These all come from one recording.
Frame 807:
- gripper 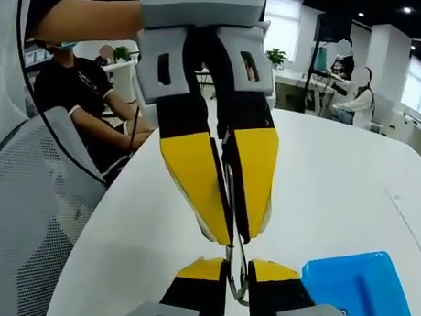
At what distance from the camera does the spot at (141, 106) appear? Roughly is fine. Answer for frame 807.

Roughly 89 mm

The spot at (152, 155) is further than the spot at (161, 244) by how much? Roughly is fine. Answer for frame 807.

Roughly 167 mm

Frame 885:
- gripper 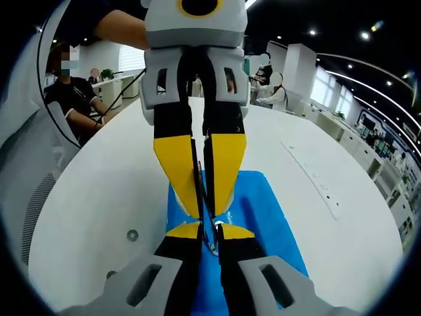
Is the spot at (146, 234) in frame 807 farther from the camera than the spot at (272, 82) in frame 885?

No

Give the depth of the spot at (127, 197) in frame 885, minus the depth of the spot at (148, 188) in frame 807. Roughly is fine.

-120 mm

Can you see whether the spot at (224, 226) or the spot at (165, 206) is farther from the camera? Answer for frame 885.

The spot at (165, 206)

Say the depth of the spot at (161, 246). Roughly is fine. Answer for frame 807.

Roughly 210 mm

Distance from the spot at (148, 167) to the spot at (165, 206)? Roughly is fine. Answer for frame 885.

Roughly 91 mm

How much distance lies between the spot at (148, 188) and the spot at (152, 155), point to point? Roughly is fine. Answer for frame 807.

Roughly 102 mm

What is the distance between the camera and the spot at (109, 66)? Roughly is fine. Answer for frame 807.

Roughly 2681 mm

